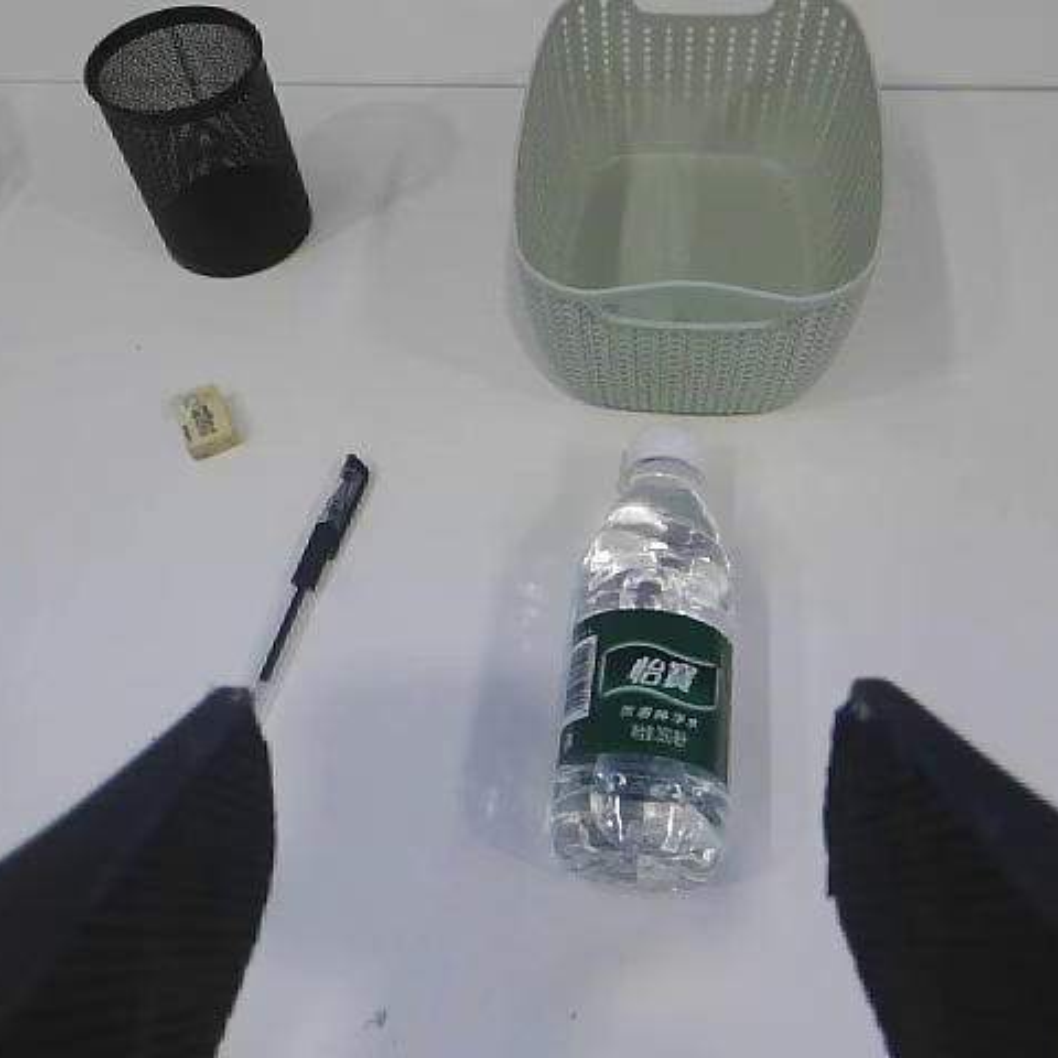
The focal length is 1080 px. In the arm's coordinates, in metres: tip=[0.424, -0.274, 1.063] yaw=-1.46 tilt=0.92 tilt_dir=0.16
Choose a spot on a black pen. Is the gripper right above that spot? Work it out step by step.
Black pen: pixel (331, 527)
Spot straight below the gripper: (588, 957)
Error right in the image ≈ -0.104 m
Error up in the image ≈ 0.174 m
Image right, in the arm's axes = (cos(yaw), sin(yaw)) = (cos(-1.46), sin(-1.46)) = (0.111, -0.994)
Image up, in the arm's axes = (-sin(yaw), cos(yaw)) = (0.994, 0.111)
Move = error right × image right + error up × image up = -0.104 × (0.111, -0.994) + 0.174 × (0.994, 0.111) = (0.161, 0.123) m
Goal = tip + move = (0.424, -0.274) + (0.161, 0.123) = (0.585, -0.151) m
Length of the move = √(0.161² + 0.123²) = 0.203 m
Lined up (within 0.02 m)? 0.203 ≥ 0.02, so no
